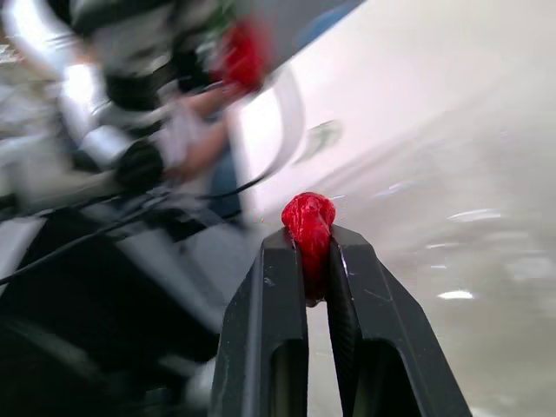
sensor-to-spot at pixel (371,291) distance (centimetres): 6.6
depth reading for the spot at pixel (122,108) (centimetres): 27.7
the spot at pixel (122,36) depth value (centimetres): 20.6
the spot at pixel (356,279) range from camera (centimetres): 6.8
depth at the spot at pixel (62,135) (centimetres): 29.0
distance camera to the spot at pixel (100,132) (centimetres): 29.0
the spot at pixel (371,291) to the spot at pixel (122,108) dist (centimetres): 27.5
